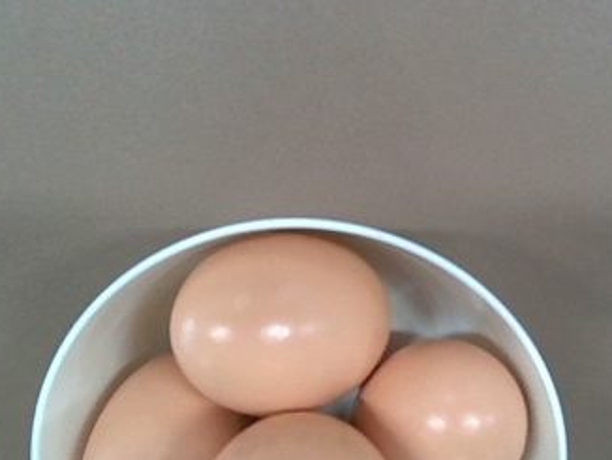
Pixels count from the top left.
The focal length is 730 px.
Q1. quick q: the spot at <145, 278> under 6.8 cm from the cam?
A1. no

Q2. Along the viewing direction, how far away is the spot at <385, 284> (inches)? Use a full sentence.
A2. The z-distance from the camera to the spot at <385, 284> is 7.2 in.

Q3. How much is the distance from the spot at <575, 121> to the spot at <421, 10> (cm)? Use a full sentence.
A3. A string stretched from the spot at <575, 121> to the spot at <421, 10> would measure 4.9 cm.

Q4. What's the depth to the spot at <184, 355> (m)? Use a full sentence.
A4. The spot at <184, 355> is at a depth of 0.162 m.

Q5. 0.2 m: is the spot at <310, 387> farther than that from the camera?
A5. no

